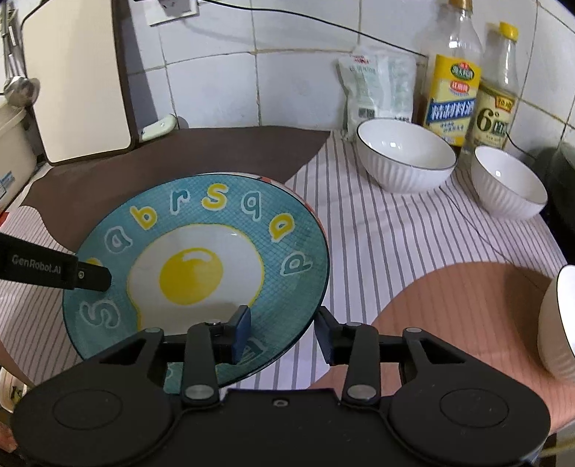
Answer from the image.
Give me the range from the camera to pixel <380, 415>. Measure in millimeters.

47 millimeters.

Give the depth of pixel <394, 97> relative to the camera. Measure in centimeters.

34 centimeters.

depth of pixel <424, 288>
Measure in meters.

0.21 meters.

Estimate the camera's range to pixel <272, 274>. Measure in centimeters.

18 centimeters.

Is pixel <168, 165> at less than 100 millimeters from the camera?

No.

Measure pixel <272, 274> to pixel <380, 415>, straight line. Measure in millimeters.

140 millimeters.

